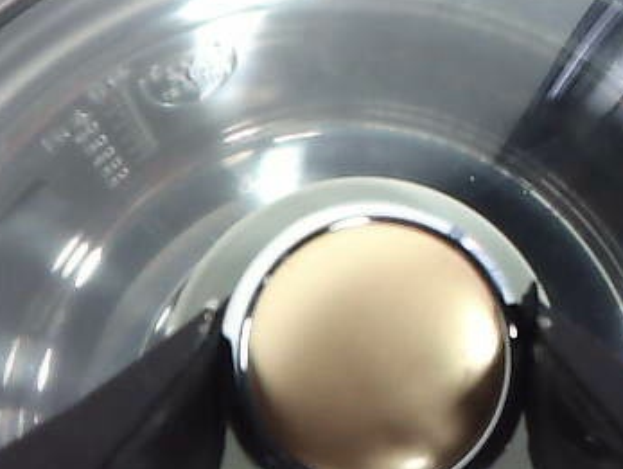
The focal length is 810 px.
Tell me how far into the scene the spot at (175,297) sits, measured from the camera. The depth of the spot at (175,297) is 22.4 cm.
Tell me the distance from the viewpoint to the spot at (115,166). The picture puts the spot at (115,166) at a depth of 21.8 cm.
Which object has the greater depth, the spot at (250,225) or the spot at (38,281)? Checking the spot at (250,225) against the spot at (38,281), the farther from the camera turns out to be the spot at (38,281).
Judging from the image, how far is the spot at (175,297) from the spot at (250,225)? Between the spot at (175,297) and the spot at (250,225), the distance is 8.5 cm.
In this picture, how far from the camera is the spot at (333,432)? Measured from the camera, the spot at (333,432) is 12.1 cm away.
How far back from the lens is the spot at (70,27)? Looking through the camera, the spot at (70,27) is about 20.0 cm away.
